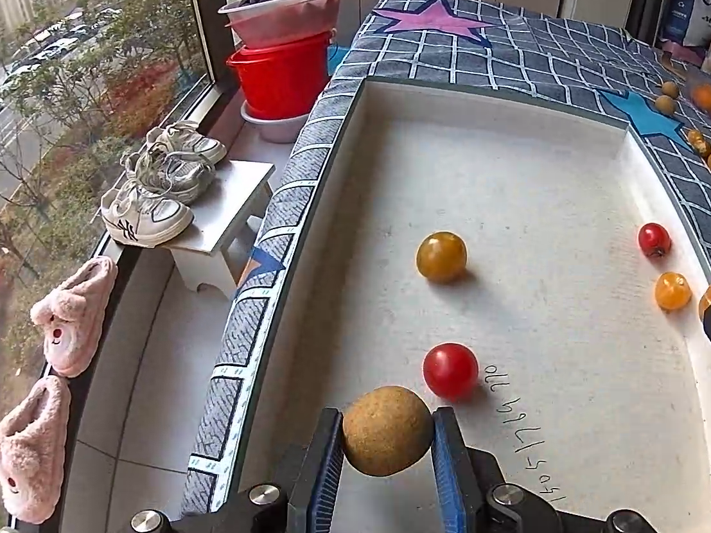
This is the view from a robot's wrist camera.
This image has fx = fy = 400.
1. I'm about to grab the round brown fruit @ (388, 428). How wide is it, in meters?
Roughly 0.027 m.
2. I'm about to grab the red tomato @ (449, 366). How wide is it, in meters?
Roughly 0.020 m.
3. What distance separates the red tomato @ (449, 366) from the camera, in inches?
Roughly 5.6 in.
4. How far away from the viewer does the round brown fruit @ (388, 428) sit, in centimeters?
Roughly 10.6 cm.
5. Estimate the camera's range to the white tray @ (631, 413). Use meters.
Roughly 0.151 m.
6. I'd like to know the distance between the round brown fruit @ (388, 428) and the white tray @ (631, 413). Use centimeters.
Roughly 12.0 cm.
